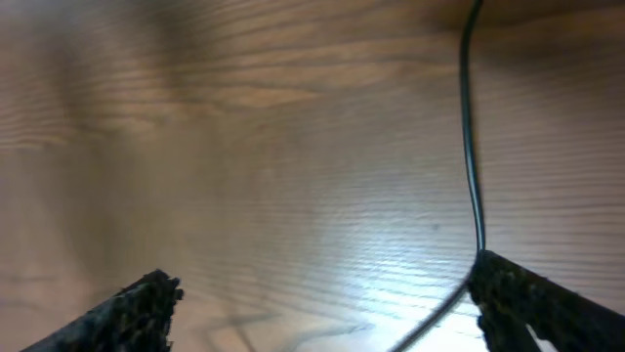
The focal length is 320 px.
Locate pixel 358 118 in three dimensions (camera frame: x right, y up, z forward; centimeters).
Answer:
(3.5, 4.0, 22.7)

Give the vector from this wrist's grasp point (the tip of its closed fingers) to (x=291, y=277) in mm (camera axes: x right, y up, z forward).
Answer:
(-15, -52, 173)

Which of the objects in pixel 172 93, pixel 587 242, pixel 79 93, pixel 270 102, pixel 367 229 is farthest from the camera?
pixel 79 93

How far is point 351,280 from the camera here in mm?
244

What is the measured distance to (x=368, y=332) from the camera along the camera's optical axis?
0.795 feet

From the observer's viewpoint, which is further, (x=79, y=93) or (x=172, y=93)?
(x=79, y=93)

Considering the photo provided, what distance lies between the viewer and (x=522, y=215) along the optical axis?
0.620 ft

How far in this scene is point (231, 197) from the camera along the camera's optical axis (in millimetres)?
286

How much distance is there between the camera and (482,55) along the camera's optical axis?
0.621 ft

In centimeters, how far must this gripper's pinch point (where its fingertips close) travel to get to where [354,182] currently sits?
14.6

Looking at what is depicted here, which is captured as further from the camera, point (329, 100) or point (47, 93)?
point (47, 93)

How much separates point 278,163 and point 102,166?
242 mm

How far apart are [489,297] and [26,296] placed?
0.656 metres

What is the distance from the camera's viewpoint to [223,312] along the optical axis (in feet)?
1.010

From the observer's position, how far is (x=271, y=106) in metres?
0.257

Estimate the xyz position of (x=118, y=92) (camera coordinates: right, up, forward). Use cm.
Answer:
(-20.6, 8.8, 33.9)

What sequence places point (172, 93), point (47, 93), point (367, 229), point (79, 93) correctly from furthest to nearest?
point (47, 93)
point (79, 93)
point (172, 93)
point (367, 229)

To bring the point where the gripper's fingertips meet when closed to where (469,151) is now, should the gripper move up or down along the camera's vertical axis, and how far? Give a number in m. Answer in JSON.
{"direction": "up", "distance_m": 0.049}

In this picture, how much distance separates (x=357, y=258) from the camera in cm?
23.9

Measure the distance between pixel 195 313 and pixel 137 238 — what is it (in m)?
0.108

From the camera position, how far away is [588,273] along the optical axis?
178 mm

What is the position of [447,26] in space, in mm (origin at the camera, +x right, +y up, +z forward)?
(86, 92, 196)

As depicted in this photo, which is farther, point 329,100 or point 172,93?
point 172,93

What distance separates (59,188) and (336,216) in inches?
15.35

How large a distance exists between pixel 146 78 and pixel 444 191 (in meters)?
0.296

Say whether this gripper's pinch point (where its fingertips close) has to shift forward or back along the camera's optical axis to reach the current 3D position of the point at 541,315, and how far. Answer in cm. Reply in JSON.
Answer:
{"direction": "back", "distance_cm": 3.0}

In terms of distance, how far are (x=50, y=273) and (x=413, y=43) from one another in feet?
1.811
